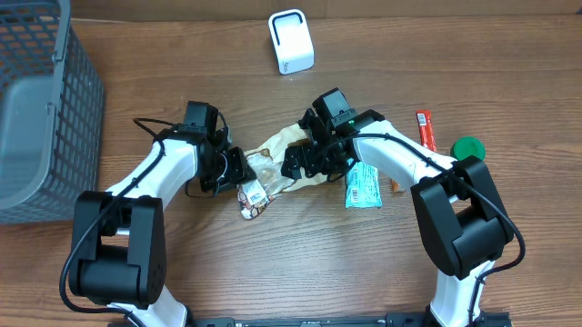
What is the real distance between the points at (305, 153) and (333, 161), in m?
0.061
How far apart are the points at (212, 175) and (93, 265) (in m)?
0.336
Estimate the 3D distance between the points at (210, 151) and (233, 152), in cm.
11.8
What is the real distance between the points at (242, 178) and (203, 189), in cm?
8.3
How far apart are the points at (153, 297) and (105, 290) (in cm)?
5.3
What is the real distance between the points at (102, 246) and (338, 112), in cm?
43.9
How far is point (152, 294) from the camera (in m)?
0.473
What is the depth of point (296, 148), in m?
0.839
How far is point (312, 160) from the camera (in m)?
0.823
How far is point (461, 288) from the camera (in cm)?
56.1
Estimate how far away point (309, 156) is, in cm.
82.3
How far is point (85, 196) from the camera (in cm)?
46.6
